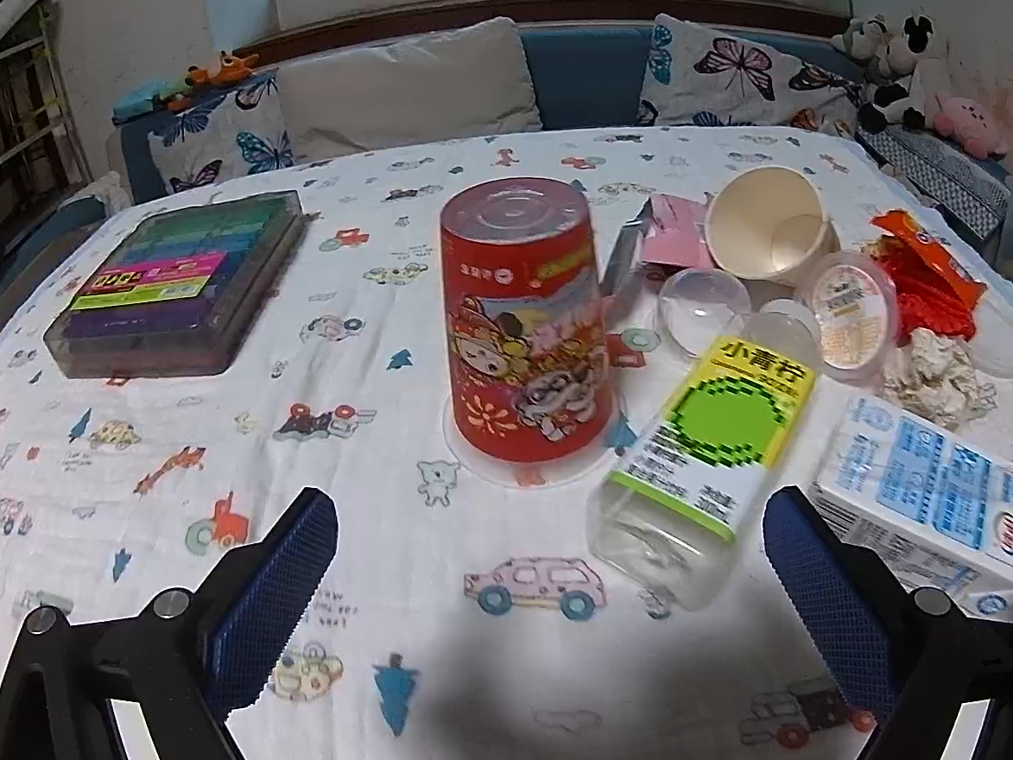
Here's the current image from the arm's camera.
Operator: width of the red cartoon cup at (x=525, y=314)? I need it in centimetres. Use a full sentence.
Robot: Edge to edge, the red cartoon cup at (x=525, y=314) spans 6.0 centimetres.
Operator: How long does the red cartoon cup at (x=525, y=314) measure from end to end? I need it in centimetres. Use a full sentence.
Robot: The estimated length of the red cartoon cup at (x=525, y=314) is 12.1 centimetres.
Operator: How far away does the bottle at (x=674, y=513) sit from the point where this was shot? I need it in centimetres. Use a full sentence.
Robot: The camera is separated from the bottle at (x=674, y=513) by 16.8 centimetres.
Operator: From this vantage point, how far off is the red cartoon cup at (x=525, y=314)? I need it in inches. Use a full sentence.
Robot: The estimated depth of the red cartoon cup at (x=525, y=314) from the camera is 7.4 inches.
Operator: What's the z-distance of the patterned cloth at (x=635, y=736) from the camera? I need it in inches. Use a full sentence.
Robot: The distance between the lens and the patterned cloth at (x=635, y=736) is 5.7 inches.
